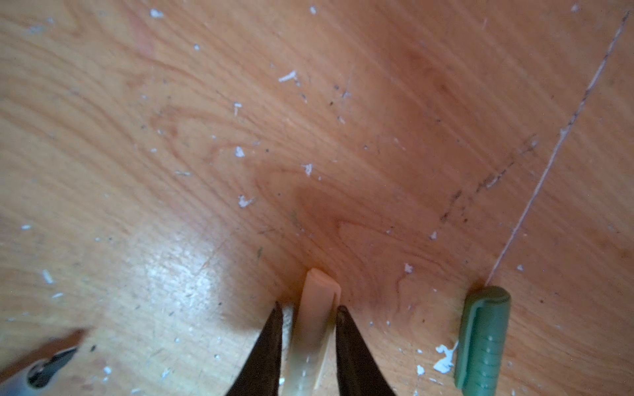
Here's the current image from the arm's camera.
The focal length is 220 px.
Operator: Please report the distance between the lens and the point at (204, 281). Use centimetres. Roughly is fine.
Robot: 9 cm or so.
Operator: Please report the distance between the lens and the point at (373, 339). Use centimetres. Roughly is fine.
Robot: Looks like 11 cm.
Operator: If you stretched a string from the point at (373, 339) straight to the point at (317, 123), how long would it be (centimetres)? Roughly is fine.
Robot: That's roughly 10 cm.
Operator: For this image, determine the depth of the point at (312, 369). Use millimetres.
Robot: Approximately 94 mm.
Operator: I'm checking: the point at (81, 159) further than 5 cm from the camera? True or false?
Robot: True
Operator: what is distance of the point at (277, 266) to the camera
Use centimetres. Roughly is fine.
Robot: The point at (277, 266) sits about 9 cm away.
